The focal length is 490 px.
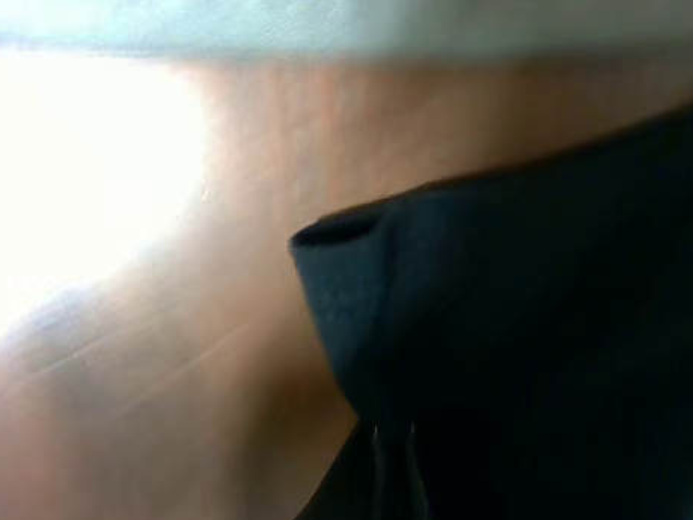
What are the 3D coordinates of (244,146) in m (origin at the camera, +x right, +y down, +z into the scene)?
(-0.016, -0.018, 0.080)

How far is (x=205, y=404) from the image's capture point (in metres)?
0.092

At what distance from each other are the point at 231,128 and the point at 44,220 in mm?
33

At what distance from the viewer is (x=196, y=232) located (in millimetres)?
83

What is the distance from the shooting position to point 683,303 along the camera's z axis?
0.310ft

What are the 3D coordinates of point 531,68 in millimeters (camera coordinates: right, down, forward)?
(31, -32, 78)

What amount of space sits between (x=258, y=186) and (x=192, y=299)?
2.3 centimetres

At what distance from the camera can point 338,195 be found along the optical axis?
0.270 feet

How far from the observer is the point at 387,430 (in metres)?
0.095

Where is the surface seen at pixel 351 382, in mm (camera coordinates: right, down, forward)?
(1, 23, 93)

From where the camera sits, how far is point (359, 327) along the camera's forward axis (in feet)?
0.296

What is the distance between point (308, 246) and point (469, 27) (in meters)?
0.044

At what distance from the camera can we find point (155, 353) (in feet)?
0.292

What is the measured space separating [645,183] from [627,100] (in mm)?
16

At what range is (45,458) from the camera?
93 mm

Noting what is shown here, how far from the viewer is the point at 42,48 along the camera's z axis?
0.074 m

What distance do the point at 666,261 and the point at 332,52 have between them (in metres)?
0.075

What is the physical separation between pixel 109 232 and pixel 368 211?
0.042 metres
